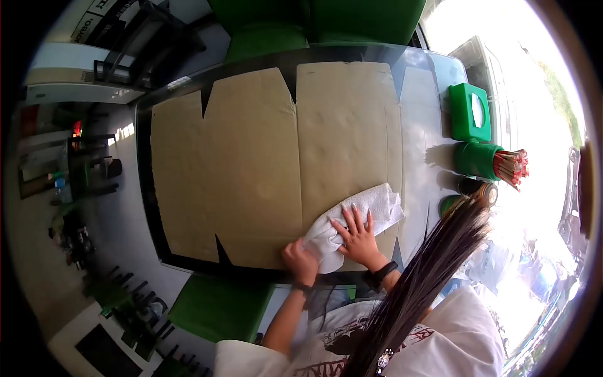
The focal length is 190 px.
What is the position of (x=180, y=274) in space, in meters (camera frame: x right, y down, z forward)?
(-1.225, 0.869, 1.621)

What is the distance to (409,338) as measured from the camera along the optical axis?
187 mm

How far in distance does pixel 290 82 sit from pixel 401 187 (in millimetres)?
397

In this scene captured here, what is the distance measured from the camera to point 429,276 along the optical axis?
0.494ft

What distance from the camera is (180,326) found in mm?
532

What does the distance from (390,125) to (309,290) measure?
0.482 meters

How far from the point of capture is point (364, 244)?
442 mm

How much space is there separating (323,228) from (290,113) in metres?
0.300

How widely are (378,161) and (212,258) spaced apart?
591 mm

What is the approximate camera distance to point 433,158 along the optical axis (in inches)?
21.88

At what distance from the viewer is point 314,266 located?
1.622 ft

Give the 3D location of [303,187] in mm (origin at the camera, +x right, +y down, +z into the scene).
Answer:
(15, -9, 502)

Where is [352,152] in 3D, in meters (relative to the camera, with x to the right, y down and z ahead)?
(0.134, -0.094, 0.454)

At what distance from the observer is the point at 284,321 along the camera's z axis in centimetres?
36.0

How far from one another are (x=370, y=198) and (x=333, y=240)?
0.449 feet

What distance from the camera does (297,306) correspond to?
1.329 ft

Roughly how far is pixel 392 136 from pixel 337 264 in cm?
36.8

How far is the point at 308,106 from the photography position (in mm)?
451
